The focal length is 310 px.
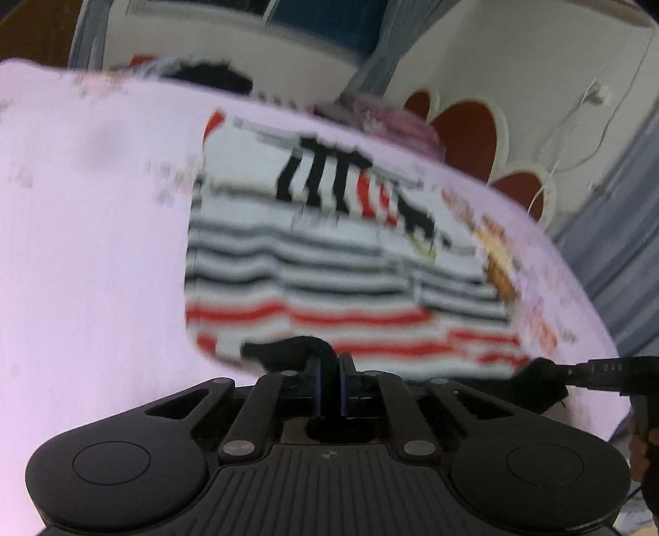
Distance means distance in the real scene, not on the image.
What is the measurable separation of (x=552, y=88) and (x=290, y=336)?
170.8 centimetres

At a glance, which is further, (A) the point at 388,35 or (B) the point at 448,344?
(A) the point at 388,35

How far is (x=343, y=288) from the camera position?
30.1 cm

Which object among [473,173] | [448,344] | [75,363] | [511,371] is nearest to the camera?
[75,363]

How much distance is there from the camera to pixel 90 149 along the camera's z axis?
26.8 centimetres

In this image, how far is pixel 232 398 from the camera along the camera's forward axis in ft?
0.285

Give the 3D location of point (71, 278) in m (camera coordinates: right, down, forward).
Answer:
(-0.198, -0.005, 0.174)

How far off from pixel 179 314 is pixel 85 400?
9.6 centimetres

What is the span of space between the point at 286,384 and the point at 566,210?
56.24 inches

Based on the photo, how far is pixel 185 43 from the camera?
4.189 ft

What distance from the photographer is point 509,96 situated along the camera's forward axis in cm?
122.3

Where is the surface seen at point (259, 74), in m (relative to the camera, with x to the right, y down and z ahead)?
(-0.450, -1.349, 1.588)

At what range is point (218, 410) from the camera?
78 mm

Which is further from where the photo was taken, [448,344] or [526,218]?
[526,218]

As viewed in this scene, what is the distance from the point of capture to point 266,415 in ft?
0.244

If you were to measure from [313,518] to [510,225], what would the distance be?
3.025 ft

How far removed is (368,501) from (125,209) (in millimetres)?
307

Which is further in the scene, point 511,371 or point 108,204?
point 511,371

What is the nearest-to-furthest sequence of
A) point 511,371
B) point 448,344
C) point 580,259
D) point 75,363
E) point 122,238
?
point 75,363 → point 122,238 → point 448,344 → point 511,371 → point 580,259

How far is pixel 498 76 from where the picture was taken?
1.275 m

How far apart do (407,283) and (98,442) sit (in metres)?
0.339

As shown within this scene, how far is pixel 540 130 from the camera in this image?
1095 mm

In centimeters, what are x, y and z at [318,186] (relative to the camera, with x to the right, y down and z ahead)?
(-1.6, -13.3, 40.0)
